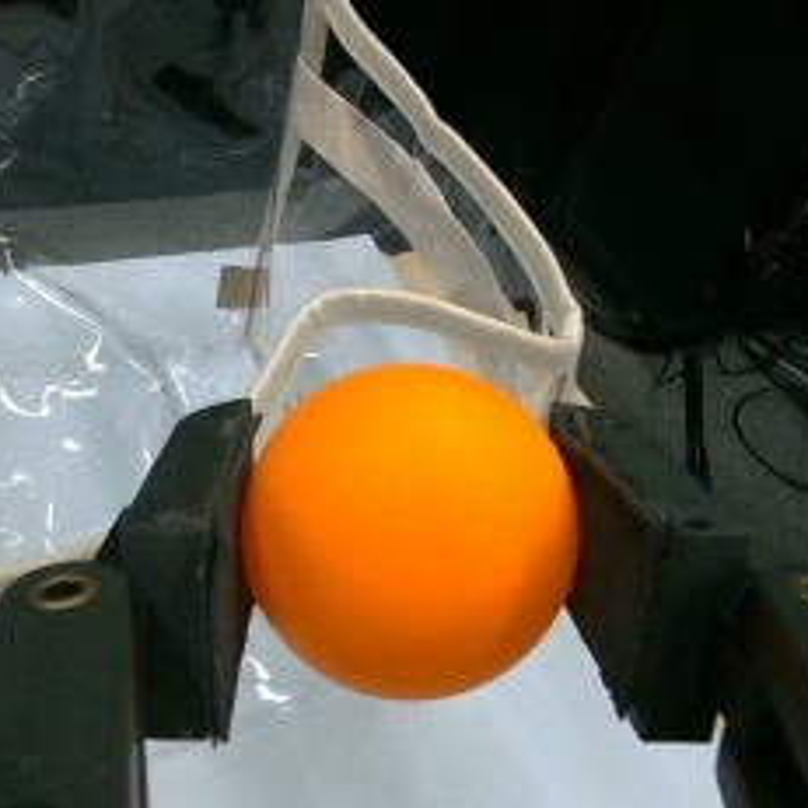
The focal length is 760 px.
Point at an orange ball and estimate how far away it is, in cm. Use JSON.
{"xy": [407, 505], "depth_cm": 8.4}
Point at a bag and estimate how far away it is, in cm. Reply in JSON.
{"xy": [36, 222], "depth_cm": 37.7}
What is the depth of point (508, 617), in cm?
8.4
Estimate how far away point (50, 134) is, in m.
0.339
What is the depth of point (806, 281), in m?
1.674
